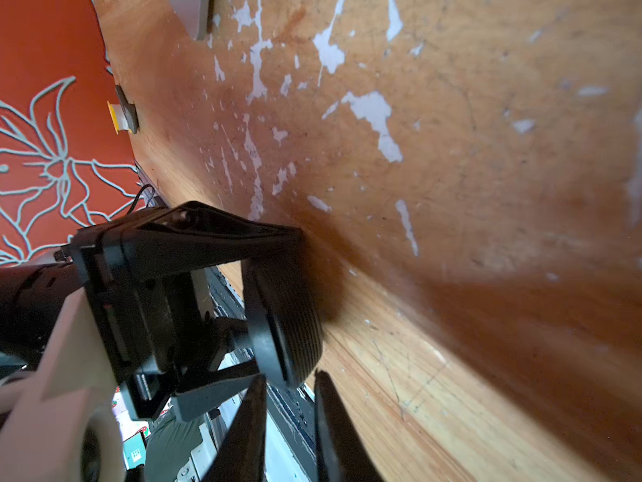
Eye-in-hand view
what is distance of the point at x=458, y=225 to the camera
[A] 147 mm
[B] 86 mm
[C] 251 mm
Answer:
B
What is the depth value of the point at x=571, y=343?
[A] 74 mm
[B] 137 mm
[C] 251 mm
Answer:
A
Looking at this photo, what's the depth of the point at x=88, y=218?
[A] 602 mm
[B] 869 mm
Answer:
A
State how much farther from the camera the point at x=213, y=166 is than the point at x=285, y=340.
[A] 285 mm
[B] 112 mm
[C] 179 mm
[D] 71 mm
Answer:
B
